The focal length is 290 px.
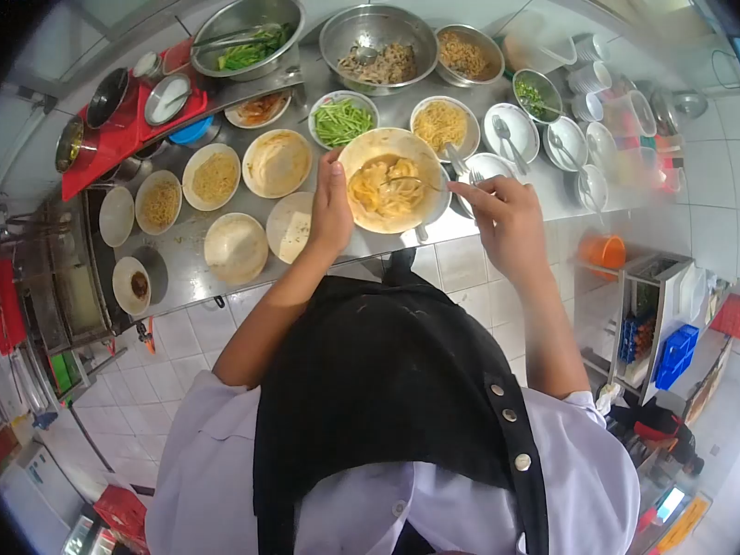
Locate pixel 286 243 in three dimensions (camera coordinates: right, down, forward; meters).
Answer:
(-0.189, -0.078, 0.622)

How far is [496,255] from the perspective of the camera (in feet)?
1.10

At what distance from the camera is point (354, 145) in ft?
1.22

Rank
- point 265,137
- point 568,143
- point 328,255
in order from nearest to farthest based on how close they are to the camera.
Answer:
point 328,255
point 265,137
point 568,143

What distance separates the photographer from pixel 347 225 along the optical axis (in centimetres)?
38.5

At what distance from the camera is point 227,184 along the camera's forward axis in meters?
0.56

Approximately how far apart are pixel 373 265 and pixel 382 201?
1069mm

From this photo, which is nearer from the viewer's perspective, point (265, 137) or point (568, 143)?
point (265, 137)

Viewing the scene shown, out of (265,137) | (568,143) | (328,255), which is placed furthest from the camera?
(568,143)

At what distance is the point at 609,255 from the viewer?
1389mm

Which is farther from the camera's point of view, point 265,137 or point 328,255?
point 265,137

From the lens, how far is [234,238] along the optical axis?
1.964 feet

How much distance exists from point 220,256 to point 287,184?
22.5cm

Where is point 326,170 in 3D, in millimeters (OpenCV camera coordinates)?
(-61, -148, 372)

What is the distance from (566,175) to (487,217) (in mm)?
606

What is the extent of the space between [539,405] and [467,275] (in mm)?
1396

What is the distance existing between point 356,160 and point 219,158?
0.37 m

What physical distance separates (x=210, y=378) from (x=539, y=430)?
0.41 metres

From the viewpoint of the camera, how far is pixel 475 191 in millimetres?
314

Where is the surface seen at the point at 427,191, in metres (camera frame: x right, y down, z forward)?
(0.087, -0.133, 0.420)

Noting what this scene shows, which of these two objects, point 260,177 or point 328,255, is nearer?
point 328,255

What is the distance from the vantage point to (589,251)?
62.92 inches

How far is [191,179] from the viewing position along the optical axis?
0.55 m
